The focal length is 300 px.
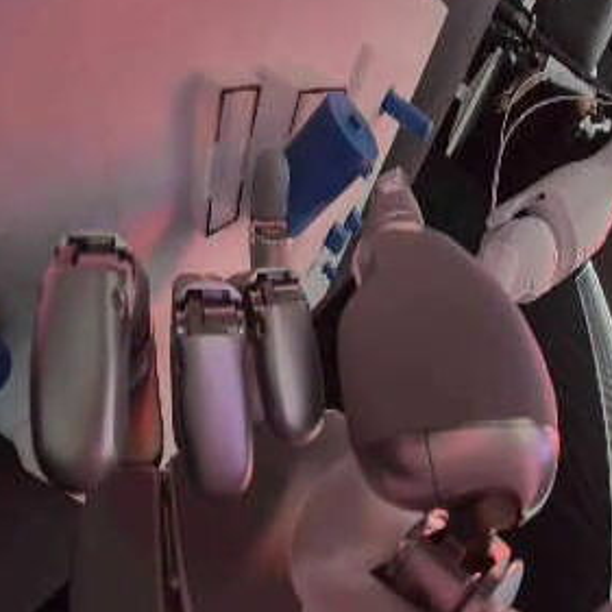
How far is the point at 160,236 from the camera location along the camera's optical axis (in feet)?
0.377

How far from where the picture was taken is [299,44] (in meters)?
0.107

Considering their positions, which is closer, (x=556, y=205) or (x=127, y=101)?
(x=127, y=101)

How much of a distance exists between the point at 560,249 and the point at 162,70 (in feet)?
1.337

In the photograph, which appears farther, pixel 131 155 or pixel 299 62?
pixel 299 62

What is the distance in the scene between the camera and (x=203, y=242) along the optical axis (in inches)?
5.57

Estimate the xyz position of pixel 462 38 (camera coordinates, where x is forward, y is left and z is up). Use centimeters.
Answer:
(31.0, -23.0, 30.4)

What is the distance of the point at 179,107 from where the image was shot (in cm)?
8.6

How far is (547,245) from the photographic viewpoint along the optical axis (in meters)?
0.269

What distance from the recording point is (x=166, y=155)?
9.4 cm

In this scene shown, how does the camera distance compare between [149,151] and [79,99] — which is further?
[149,151]

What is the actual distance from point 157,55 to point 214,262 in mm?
100

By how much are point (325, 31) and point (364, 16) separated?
3.6 centimetres

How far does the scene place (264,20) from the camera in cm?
8.7

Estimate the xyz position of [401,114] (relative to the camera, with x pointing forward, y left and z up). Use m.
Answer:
(0.195, -0.074, 0.116)

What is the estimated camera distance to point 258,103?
9.5cm

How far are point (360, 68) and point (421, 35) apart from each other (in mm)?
102
